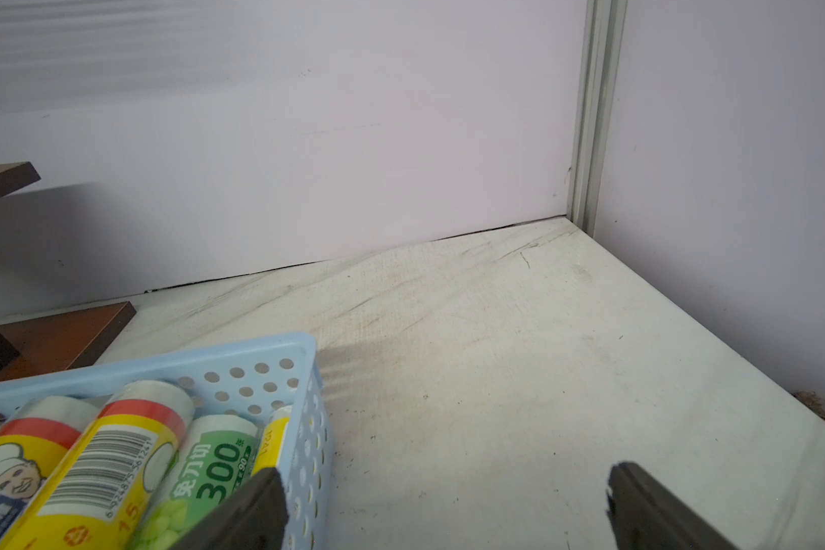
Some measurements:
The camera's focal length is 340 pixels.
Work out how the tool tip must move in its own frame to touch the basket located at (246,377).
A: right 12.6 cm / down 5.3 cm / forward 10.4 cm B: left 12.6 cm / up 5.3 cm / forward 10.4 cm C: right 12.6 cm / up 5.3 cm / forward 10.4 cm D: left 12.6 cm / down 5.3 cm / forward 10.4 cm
D: left 12.6 cm / down 5.3 cm / forward 10.4 cm
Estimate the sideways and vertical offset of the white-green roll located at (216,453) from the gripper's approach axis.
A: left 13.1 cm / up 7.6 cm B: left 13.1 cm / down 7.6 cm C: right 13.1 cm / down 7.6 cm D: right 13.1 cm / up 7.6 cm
B: left 13.1 cm / down 7.6 cm
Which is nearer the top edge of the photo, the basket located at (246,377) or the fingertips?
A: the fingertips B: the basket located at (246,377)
B: the basket located at (246,377)
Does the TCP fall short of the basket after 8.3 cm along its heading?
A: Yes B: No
A: Yes
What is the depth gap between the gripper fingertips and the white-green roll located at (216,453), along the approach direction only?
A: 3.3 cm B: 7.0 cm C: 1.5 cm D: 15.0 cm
B: 7.0 cm
